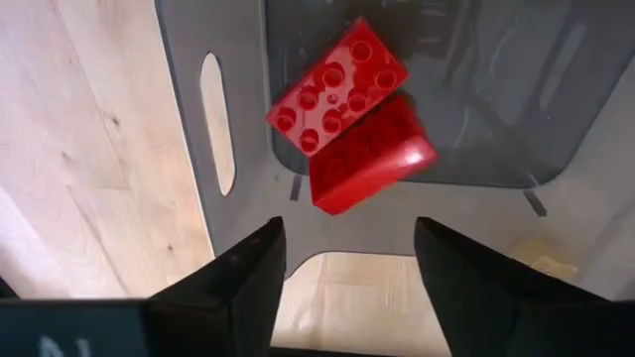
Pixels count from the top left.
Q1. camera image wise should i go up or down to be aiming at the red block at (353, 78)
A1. Up.

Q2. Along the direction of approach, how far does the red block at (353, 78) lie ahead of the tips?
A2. 2.0 inches.

